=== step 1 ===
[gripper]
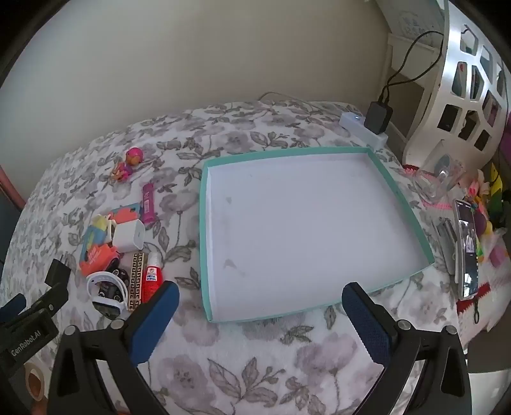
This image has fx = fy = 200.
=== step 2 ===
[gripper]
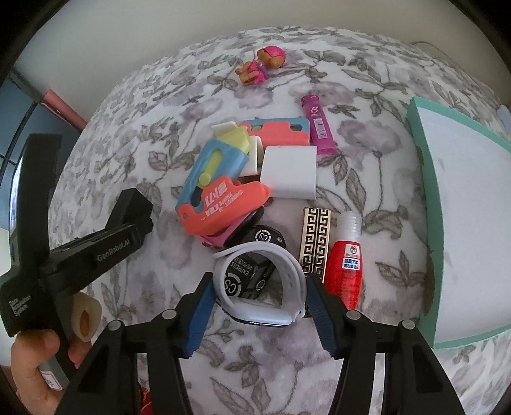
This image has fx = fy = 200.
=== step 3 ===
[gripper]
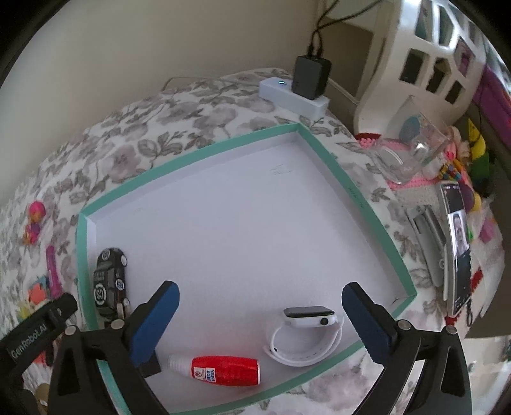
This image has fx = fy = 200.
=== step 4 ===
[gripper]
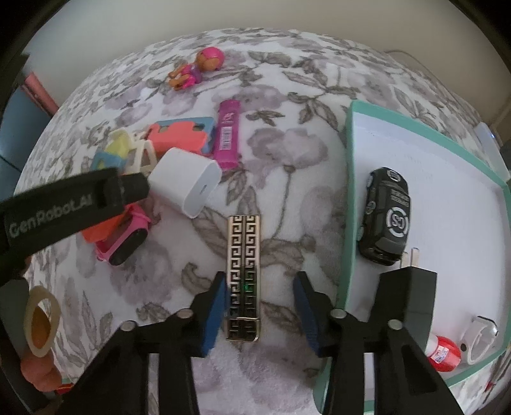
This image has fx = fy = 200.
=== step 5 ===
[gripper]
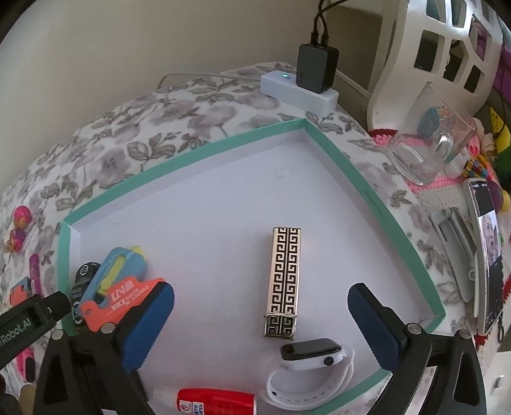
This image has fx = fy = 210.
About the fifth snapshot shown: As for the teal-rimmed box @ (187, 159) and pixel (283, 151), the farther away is pixel (283, 151).
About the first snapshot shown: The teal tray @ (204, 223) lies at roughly 237 millimetres from the camera.
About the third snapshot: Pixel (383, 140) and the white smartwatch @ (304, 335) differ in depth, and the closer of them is the white smartwatch @ (304, 335).
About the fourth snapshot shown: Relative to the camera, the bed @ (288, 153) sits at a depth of 154 millimetres.
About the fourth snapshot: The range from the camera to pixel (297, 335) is 115 millimetres.
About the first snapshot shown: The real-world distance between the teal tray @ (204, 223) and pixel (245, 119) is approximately 299 millimetres.
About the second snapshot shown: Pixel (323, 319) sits 79 millimetres from the camera.
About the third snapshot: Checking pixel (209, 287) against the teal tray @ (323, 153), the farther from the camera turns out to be the teal tray @ (323, 153).
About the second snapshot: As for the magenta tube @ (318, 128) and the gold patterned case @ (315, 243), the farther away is the magenta tube.
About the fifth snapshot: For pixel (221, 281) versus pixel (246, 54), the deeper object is pixel (246, 54).
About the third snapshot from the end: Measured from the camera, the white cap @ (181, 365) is 119 millimetres away.
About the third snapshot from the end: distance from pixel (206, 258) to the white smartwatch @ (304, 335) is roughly 112 millimetres
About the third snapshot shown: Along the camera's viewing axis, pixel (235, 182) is 209 millimetres out.
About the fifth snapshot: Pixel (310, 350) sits 100 millimetres from the camera.
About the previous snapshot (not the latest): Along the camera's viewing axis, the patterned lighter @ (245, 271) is 127 millimetres out.
